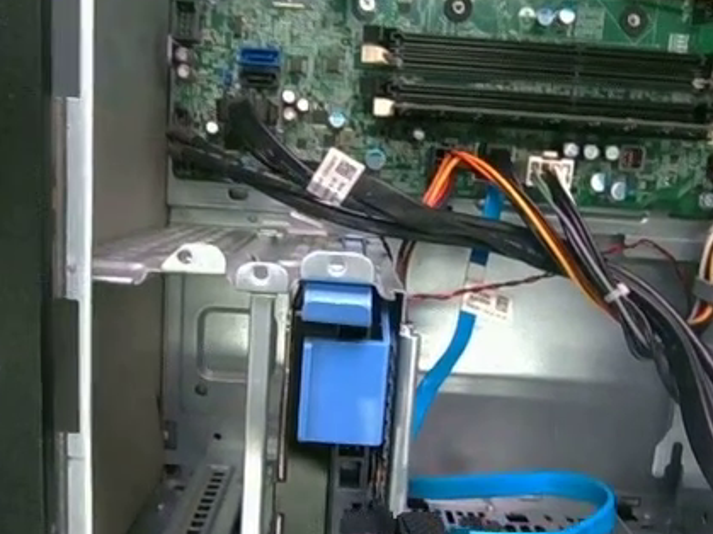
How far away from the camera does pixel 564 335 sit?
0.330m

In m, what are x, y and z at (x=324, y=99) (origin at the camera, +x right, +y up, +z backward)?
(-0.014, 0.072, -0.293)

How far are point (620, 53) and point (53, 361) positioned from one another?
252mm

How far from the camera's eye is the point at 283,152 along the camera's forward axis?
233 mm

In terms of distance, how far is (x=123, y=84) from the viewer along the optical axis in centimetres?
23.2

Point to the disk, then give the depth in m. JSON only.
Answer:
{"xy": [349, 378], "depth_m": 0.166}

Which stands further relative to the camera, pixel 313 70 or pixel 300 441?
pixel 313 70

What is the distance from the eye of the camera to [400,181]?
29.8 centimetres

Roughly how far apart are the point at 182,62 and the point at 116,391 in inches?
5.45

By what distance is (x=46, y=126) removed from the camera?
0.142 metres

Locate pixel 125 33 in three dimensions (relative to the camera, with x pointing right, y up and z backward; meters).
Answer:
(-0.078, 0.079, -0.227)

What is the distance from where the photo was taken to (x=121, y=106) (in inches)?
9.20

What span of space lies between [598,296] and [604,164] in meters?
0.074

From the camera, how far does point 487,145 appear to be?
0.918 feet

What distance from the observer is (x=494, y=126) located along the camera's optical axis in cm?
29.4

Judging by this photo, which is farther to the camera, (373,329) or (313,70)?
(313,70)

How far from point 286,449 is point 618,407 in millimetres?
220

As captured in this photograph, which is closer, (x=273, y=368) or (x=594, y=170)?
(x=273, y=368)
